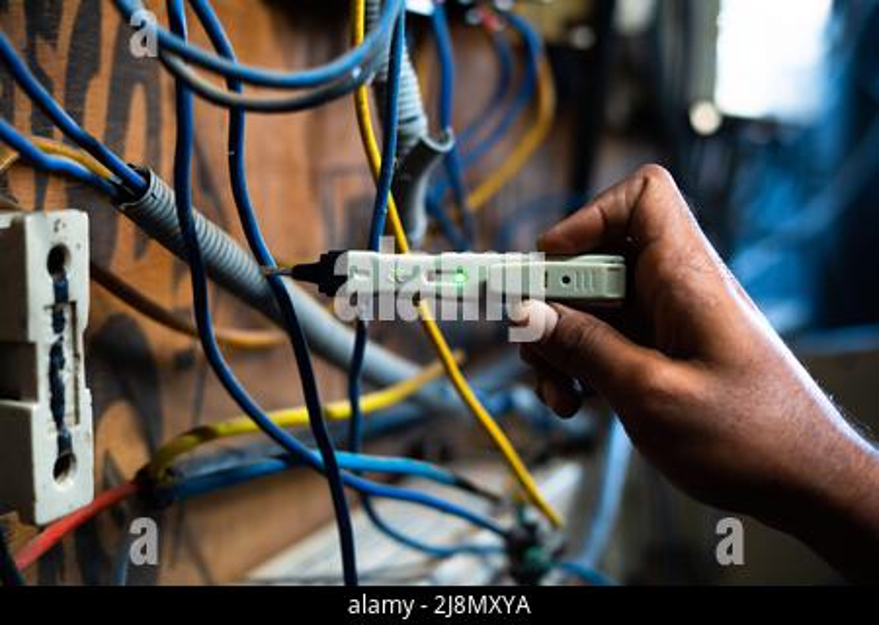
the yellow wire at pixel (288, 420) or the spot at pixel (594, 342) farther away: the yellow wire at pixel (288, 420)
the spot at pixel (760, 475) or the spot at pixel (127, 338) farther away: the spot at pixel (127, 338)
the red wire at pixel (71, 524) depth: 19.1 inches
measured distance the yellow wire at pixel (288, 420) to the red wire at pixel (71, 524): 4.5 inches
